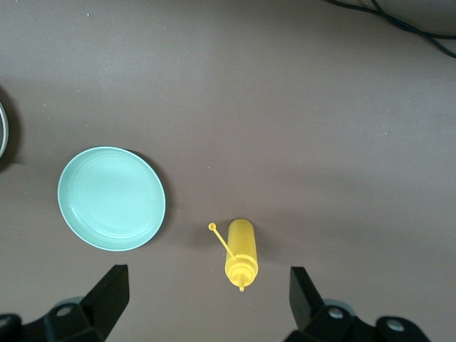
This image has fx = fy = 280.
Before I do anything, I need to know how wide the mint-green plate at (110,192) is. About 19.7 cm
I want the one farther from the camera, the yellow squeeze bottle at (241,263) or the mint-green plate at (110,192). The mint-green plate
